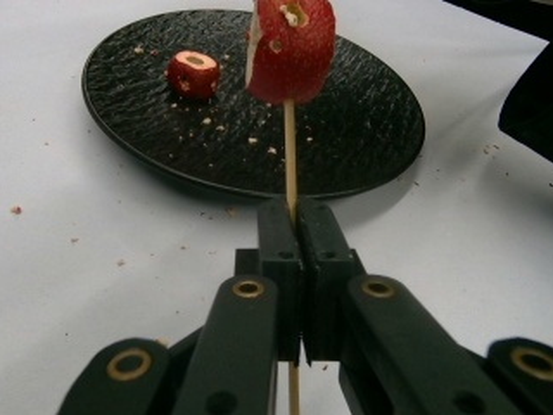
Pretend the robot grabs the red slice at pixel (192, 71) and brings it to the black plate at pixel (360, 125). Does the gripper carry it left or right in the frame?

right

Looking at the gripper camera image, is the red slice narrower than 20 mm? (Y/N)

N

